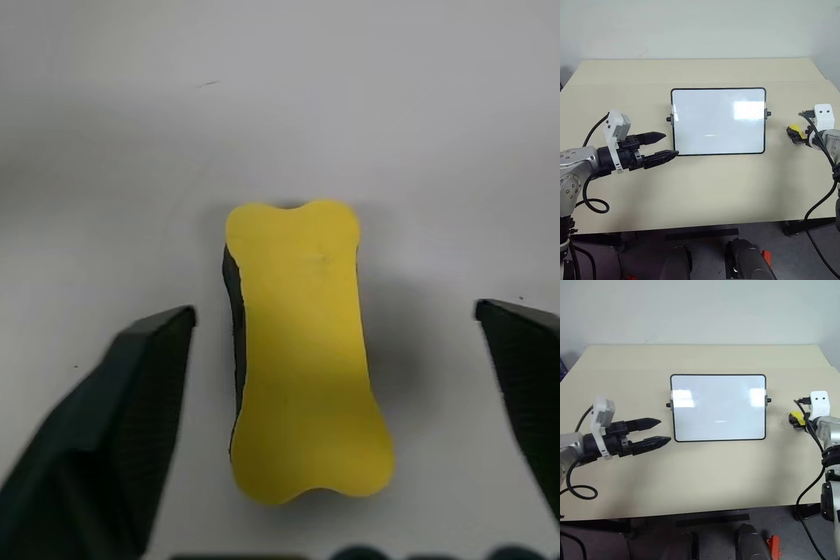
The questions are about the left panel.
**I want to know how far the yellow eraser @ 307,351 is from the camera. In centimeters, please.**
11.0 cm

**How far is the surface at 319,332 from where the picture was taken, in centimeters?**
11.2 cm

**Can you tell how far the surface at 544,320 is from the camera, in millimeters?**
81 mm

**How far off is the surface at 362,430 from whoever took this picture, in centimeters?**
10.4 cm

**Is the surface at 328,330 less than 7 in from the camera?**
yes

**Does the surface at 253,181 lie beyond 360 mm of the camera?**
no

